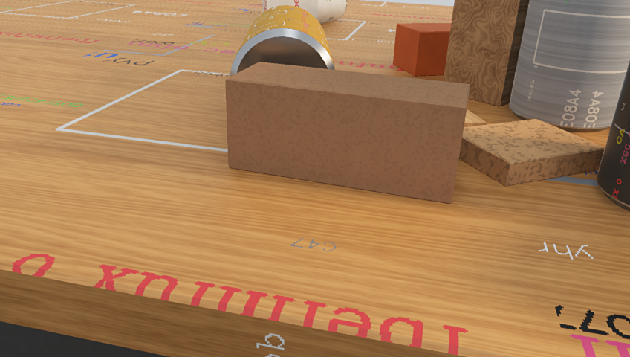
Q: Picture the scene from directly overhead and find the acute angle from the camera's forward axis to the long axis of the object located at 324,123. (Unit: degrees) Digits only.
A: 74
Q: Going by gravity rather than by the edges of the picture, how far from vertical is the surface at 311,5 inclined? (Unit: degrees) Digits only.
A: 0
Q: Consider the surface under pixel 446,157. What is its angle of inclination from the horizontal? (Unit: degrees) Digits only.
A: 90
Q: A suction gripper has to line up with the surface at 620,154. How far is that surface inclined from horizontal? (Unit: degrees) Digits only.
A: 90
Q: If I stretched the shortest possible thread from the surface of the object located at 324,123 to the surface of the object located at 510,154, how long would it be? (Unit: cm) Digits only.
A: 1.2
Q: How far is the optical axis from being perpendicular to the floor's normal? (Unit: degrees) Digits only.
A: 25
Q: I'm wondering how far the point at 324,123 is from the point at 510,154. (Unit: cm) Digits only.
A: 10.4
